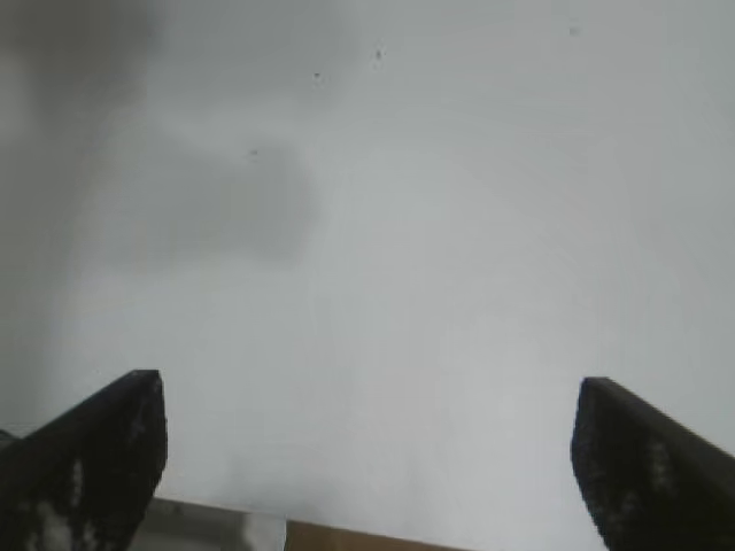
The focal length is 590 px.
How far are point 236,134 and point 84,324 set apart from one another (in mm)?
141

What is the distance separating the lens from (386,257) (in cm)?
35.1

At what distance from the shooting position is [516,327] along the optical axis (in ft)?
1.15

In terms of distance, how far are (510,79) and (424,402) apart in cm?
20.0

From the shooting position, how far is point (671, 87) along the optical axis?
0.36 meters

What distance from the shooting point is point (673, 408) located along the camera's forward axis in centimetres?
35.0

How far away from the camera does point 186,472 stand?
344 mm

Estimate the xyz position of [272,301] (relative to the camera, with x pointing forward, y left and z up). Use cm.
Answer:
(34.8, 5.8, -2.3)

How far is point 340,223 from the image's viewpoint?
35.1 centimetres

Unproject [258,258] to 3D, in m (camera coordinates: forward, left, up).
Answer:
(0.349, 0.067, 0.002)

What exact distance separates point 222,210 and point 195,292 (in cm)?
5.1

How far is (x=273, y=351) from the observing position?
1.139 ft

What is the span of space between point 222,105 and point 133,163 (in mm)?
62

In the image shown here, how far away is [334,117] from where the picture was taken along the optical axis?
0.35m

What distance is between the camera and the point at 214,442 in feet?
1.13

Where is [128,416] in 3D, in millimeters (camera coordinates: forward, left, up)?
(103, 42, -27)

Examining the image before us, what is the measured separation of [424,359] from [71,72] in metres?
0.27

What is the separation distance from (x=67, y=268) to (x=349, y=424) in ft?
0.62
